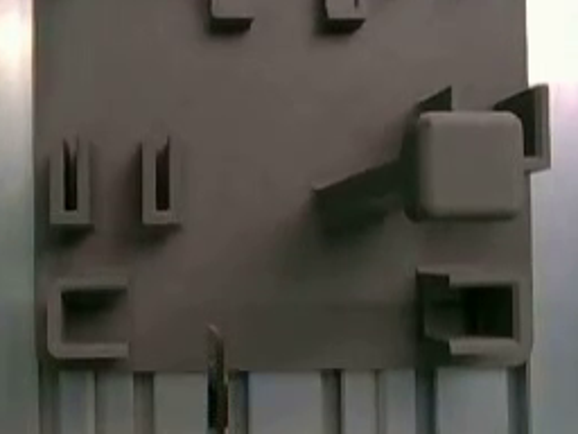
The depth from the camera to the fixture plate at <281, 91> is 379 millimeters.
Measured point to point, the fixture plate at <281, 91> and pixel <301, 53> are 18 millimeters apart.
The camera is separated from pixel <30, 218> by 364 millimeters.
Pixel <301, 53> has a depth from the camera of 381 millimeters.
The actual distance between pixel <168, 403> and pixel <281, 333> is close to 56 millimeters.
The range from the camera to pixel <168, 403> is 370 millimeters.
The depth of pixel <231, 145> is 375 millimeters.
